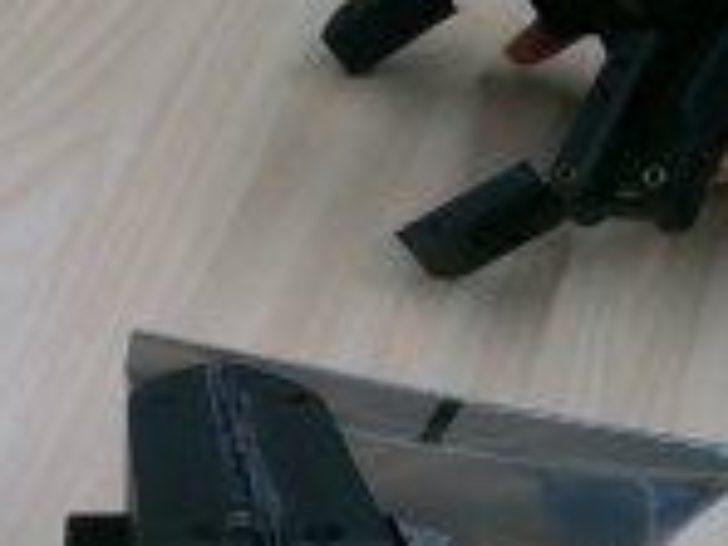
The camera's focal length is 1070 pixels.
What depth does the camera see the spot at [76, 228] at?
approximately 12.0 inches
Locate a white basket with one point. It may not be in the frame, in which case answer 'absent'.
absent
